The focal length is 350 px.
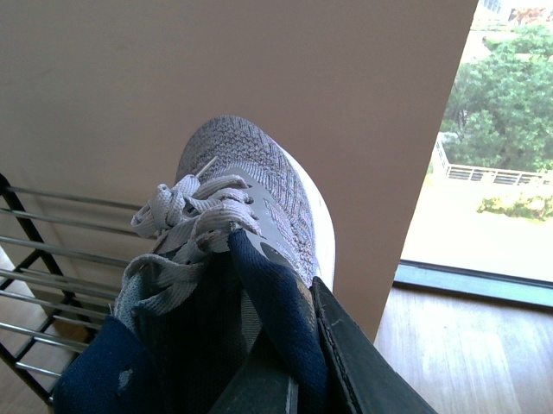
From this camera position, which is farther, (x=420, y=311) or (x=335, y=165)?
(x=420, y=311)

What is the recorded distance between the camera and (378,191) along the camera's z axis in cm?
48.9

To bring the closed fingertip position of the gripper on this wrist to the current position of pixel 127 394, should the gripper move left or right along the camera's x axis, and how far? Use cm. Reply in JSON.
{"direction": "left", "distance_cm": 4.5}

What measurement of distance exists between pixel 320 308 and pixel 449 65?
39.4cm

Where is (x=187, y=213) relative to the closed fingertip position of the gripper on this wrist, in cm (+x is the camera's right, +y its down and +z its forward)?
(-4.0, -2.2, 2.3)

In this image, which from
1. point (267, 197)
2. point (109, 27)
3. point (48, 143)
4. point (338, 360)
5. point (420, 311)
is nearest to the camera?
point (338, 360)

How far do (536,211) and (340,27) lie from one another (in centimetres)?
105.6

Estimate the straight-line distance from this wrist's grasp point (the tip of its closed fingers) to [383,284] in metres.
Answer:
0.532

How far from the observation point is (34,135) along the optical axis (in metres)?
0.565

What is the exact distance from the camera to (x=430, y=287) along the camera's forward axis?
1135 mm

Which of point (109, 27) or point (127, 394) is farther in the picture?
point (109, 27)

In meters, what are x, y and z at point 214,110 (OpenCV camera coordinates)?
(-0.084, -0.137, 0.469)

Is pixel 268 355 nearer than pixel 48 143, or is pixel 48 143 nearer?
pixel 268 355

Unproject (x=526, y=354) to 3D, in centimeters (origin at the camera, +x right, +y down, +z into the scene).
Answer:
(68.0, 39.2, 92.7)

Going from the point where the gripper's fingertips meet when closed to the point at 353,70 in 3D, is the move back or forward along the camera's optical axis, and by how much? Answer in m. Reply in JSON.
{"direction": "forward", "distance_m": 0.301}

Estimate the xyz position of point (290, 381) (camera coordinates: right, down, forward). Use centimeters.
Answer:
(0.3, 3.1, 6.1)

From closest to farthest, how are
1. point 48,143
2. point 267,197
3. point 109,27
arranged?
point 267,197, point 109,27, point 48,143

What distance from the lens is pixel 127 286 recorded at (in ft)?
0.322

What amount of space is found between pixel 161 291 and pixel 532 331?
1.224m

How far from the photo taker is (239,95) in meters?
0.448

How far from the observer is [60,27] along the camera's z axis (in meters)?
0.448

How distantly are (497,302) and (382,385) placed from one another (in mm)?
1262

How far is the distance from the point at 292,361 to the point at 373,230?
488 millimetres

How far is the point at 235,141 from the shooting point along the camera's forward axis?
0.181 m

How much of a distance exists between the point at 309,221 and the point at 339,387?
0.087 m

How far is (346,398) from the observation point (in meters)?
0.060

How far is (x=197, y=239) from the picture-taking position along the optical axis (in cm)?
10.1
